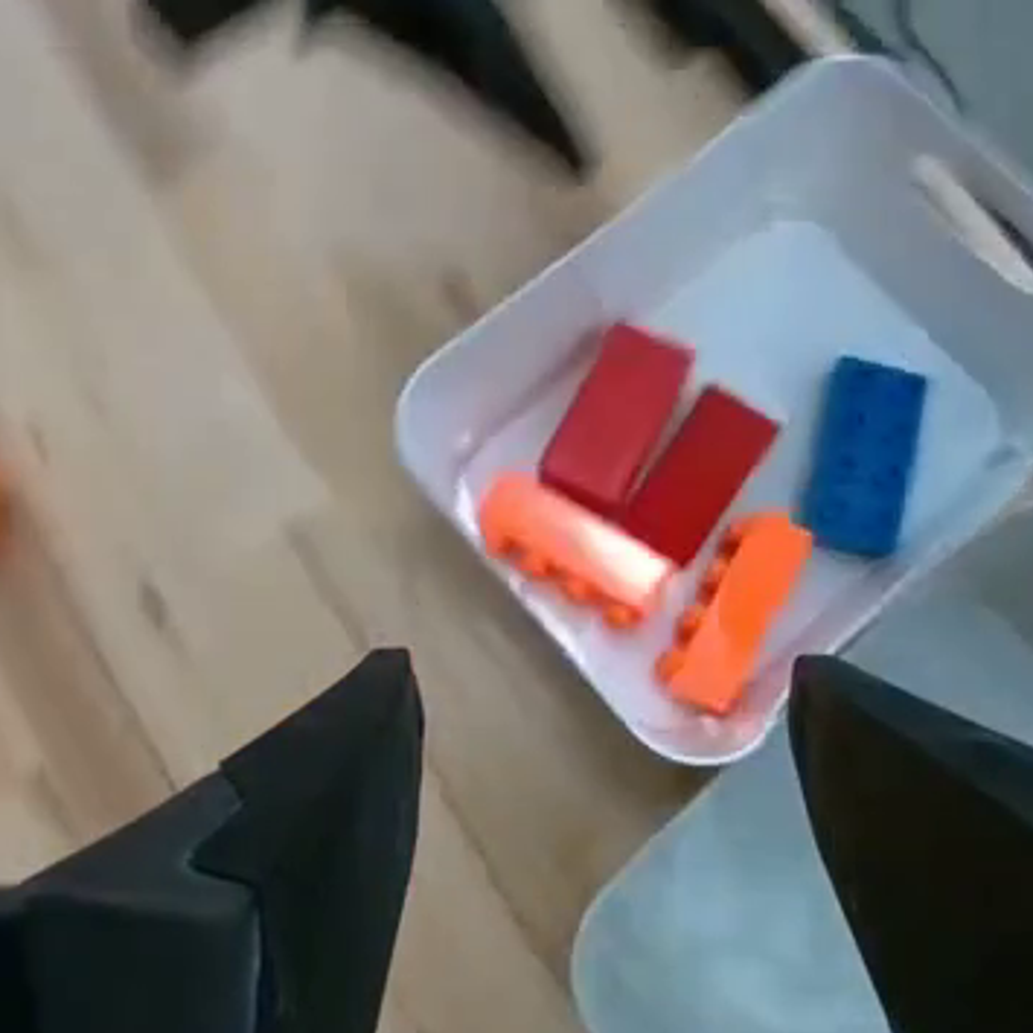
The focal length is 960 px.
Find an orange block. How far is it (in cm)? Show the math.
Location: (705, 667)
Edge pixels: (687, 703), (782, 513)
Span in pixels = sqrt((782 - 687)**2 + (703 - 513)**2) = 212 px
Physical span ~ 6.9 cm
Depth = focal length * physical span / span in pixels = 960 * 6.9 / 212 = 31.2 cm
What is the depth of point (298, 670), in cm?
32.7
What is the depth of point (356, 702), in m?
0.09
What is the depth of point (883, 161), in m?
0.32
